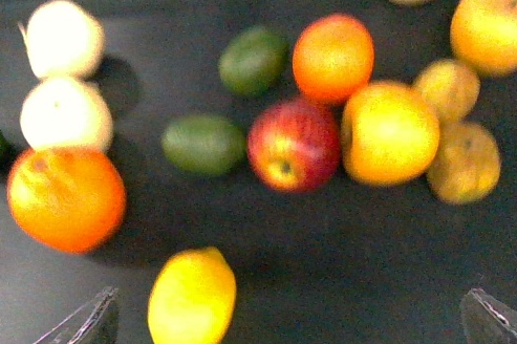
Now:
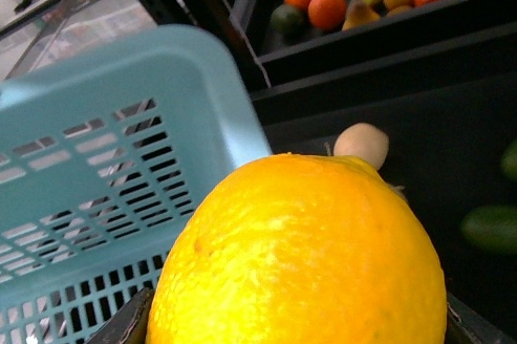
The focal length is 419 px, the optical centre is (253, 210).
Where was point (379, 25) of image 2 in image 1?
out of view
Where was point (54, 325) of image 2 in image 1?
out of view
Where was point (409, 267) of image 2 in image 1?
moved
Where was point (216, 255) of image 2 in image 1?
moved
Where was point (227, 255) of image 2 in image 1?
moved
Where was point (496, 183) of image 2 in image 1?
[216, 94]
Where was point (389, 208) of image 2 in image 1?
moved
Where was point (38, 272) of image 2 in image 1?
out of view
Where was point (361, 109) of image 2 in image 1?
out of view
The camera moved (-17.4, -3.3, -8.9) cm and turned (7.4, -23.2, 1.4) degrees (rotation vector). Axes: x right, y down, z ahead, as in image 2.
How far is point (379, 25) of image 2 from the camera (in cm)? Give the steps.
In image 1: out of view, so can't triangulate
Depth ≈ 75.6 cm
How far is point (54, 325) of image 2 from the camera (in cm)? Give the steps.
In image 1: out of view, so can't triangulate
Depth ≈ 33.4 cm
